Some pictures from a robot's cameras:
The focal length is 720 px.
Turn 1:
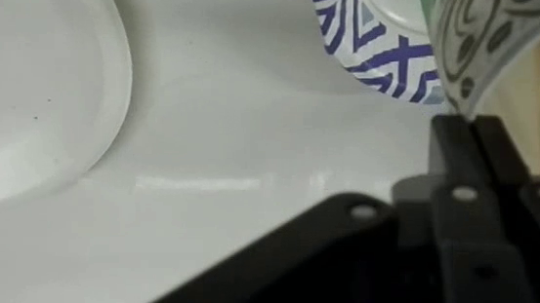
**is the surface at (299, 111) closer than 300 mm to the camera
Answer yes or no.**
No.

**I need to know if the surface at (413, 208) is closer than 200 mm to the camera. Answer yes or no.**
Yes.

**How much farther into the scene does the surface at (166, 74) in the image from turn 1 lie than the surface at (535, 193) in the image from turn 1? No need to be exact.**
253 mm.

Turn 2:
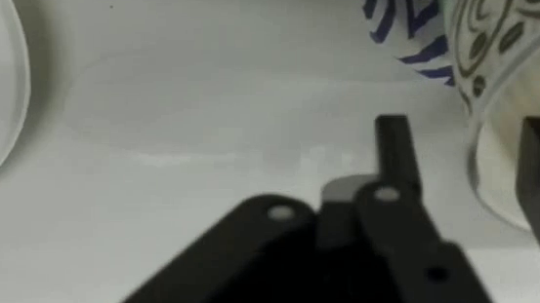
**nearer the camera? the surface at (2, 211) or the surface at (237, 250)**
The surface at (237, 250).

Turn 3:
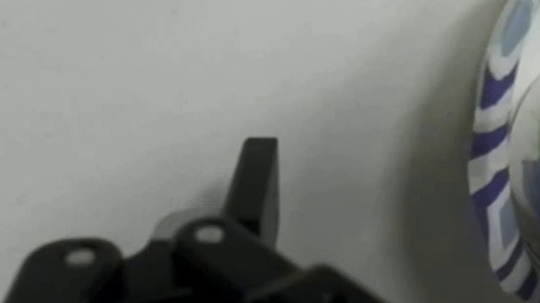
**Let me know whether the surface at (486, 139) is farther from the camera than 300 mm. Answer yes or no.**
No.

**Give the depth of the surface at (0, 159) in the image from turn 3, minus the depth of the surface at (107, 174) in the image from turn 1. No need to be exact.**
-267 mm.

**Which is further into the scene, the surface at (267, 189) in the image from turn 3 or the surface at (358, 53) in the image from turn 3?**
The surface at (358, 53) in the image from turn 3.

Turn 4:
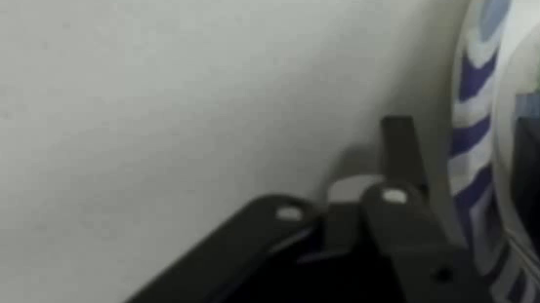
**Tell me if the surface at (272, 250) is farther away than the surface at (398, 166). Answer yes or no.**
No.

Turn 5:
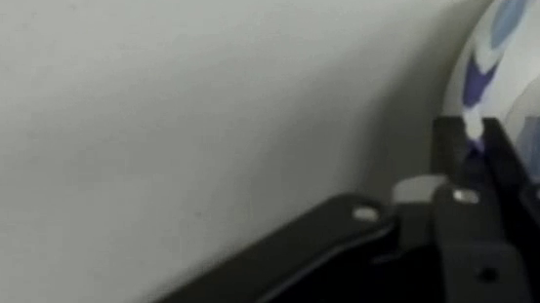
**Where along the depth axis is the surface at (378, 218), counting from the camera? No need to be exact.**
119 mm.

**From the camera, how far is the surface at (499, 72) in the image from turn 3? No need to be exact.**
167 mm.

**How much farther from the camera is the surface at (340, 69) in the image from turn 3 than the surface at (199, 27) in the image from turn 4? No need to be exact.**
33 mm.

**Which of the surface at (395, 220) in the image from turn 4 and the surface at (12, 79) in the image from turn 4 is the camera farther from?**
The surface at (12, 79) in the image from turn 4.

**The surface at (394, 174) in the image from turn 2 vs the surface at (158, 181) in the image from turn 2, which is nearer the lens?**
The surface at (394, 174) in the image from turn 2.

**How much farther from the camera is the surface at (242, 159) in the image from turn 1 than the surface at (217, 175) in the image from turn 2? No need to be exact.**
84 mm.

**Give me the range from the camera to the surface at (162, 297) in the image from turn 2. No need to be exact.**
102 mm.

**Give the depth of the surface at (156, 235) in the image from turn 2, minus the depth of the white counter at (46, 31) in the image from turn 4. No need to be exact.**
225 mm.

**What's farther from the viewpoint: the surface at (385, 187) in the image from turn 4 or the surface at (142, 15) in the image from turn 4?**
The surface at (142, 15) in the image from turn 4.

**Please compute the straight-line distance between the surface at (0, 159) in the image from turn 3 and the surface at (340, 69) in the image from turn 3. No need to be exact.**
84 mm.

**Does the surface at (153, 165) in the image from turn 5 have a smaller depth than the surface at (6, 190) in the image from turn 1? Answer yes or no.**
Yes.

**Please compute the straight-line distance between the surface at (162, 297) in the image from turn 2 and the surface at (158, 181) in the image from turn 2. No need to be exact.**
240 mm.

